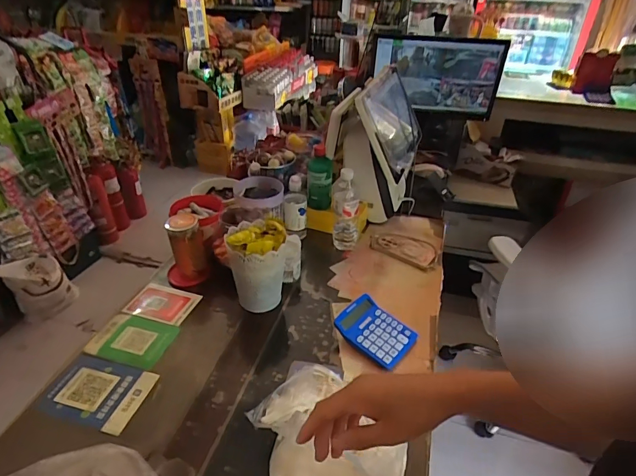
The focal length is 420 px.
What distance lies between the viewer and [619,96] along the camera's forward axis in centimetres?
189.8

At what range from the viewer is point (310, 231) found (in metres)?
1.205

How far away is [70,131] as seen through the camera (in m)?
2.316

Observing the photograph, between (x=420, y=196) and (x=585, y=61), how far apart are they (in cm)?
118.0

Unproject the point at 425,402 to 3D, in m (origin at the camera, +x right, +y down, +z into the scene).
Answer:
(0.095, 0.146, 0.373)

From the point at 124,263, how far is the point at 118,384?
67.26 inches

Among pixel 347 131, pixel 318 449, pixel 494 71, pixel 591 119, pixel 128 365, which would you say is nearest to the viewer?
pixel 318 449

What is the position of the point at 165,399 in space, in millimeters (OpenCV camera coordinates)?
(-280, 297, 773)

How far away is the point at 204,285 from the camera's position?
1012 millimetres

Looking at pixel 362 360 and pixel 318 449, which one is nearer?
pixel 318 449

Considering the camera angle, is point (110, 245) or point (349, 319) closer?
point (349, 319)

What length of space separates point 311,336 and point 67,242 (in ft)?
6.089

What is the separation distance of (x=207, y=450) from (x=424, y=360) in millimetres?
432

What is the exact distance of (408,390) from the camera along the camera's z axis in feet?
1.248

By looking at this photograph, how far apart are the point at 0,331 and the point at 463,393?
7.318ft

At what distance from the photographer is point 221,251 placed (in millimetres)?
1007

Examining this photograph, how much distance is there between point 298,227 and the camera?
3.838 feet

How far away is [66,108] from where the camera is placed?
2.279m

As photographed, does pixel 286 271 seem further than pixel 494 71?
No

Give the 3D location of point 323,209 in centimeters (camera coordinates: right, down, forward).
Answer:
(1.5, -8.2, 119.7)

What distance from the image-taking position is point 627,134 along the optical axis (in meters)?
1.873

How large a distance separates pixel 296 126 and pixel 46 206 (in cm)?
134.1

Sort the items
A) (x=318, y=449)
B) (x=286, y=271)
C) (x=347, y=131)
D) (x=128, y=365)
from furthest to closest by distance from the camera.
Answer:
1. (x=347, y=131)
2. (x=286, y=271)
3. (x=128, y=365)
4. (x=318, y=449)
